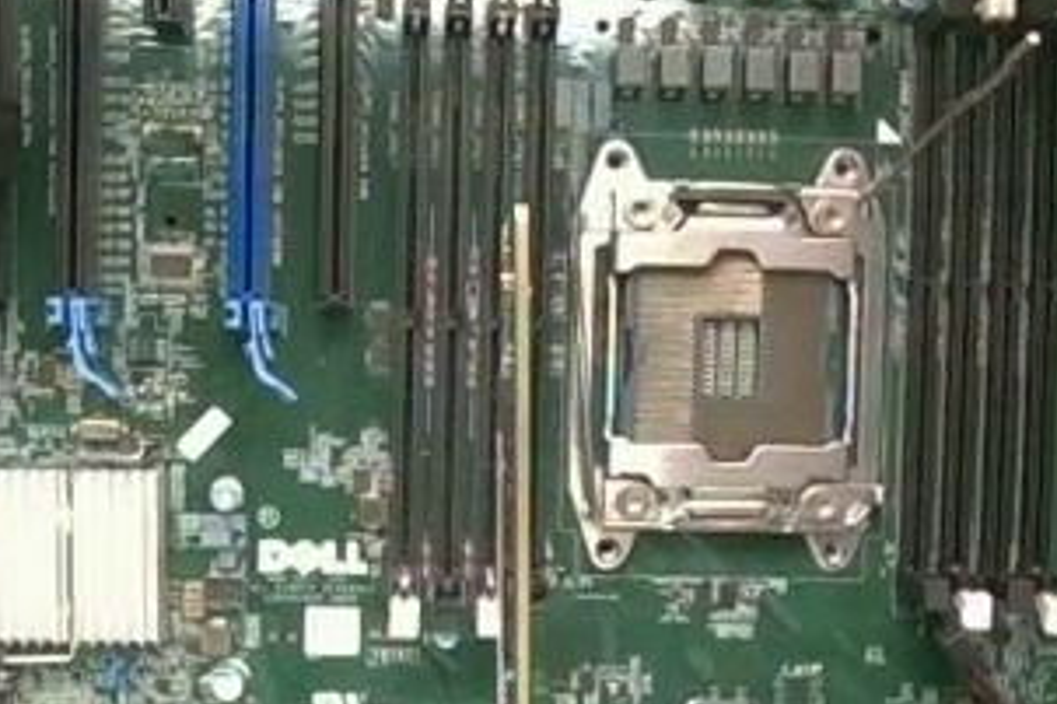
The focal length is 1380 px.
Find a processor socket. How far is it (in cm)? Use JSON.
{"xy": [726, 295], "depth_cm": 33.6}
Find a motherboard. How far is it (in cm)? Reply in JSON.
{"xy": [617, 408], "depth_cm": 33.6}
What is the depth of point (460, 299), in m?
0.334
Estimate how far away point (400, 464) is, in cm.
33.6
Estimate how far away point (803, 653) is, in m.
0.344
